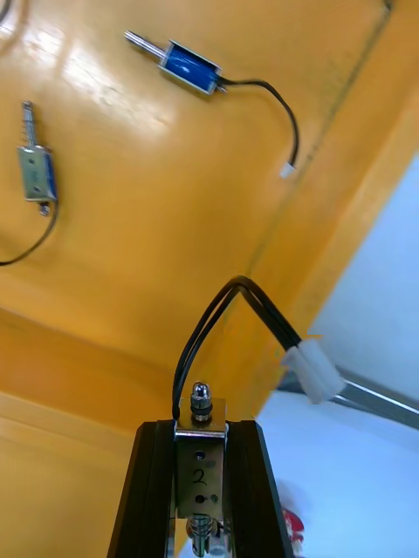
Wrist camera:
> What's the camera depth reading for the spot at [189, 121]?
about 20.0 cm
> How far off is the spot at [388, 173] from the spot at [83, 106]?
about 16.4 cm
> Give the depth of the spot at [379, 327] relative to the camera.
about 25.5 cm
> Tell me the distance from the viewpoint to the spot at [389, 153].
about 14.9 cm
